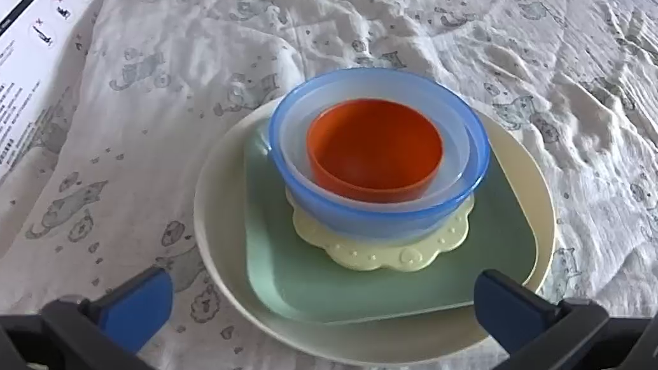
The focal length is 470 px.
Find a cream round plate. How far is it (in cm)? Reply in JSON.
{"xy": [215, 258], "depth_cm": 21.7}
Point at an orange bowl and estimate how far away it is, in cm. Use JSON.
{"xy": [374, 156], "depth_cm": 24.2}
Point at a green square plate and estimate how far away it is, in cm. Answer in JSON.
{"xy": [368, 290], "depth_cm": 21.4}
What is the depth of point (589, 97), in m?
0.326
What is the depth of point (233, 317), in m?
0.212
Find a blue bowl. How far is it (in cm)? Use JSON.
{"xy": [374, 211], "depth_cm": 19.5}
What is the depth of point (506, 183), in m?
0.246
